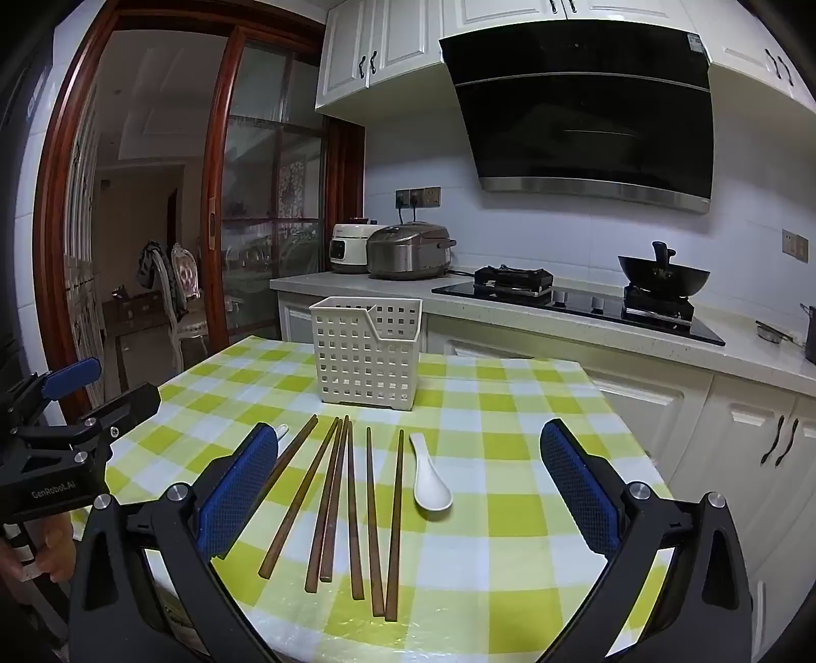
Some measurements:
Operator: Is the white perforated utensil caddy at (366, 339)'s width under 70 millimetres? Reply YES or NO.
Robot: NO
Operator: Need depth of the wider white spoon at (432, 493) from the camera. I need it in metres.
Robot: 0.272 metres
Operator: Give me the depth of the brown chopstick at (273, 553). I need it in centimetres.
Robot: 20.1 centimetres
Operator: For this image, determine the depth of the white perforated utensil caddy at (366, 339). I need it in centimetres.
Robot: 41.8 centimetres
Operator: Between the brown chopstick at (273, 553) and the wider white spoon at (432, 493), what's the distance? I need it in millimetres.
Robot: 157 millimetres
